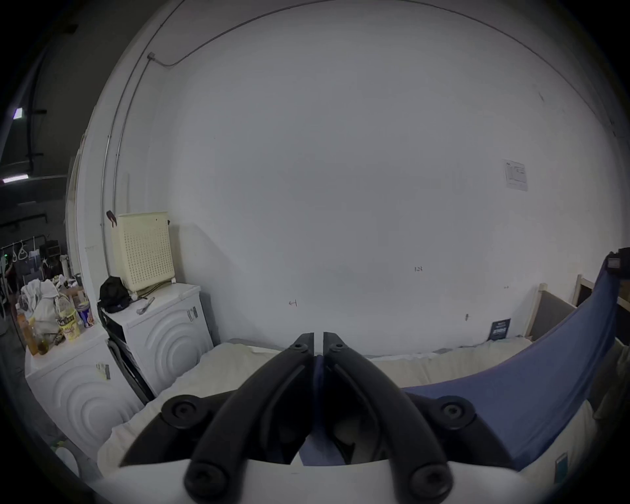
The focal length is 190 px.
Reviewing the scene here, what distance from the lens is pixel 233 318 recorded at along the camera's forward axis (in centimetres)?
112.9

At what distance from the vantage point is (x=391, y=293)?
85.3 centimetres

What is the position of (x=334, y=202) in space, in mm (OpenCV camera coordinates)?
(87, -233, 854)

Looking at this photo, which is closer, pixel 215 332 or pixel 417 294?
pixel 417 294

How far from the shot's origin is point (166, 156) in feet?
3.540

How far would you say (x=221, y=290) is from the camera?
3.653 feet

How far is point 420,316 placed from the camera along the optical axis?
2.728 feet

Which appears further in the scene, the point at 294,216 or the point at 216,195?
the point at 216,195

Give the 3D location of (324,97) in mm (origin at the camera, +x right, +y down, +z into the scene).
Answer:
(48, -818, 762)

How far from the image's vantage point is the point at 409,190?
759 millimetres

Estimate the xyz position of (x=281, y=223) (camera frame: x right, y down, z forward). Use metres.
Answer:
(-0.176, -0.146, 0.935)

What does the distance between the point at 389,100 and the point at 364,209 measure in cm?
59.9

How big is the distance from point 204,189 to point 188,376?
108.7cm

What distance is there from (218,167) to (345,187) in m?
0.779

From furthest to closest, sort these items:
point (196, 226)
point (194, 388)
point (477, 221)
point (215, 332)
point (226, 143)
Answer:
1. point (215, 332)
2. point (196, 226)
3. point (226, 143)
4. point (477, 221)
5. point (194, 388)

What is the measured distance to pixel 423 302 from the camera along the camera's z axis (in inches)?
32.22

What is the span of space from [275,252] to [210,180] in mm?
635

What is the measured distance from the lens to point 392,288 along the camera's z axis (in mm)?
849

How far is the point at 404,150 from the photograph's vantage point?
728mm

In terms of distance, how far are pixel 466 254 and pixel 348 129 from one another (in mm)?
845

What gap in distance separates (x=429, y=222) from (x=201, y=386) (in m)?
1.294

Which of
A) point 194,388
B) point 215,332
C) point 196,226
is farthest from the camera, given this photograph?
point 215,332

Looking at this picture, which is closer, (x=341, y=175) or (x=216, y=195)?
(x=341, y=175)
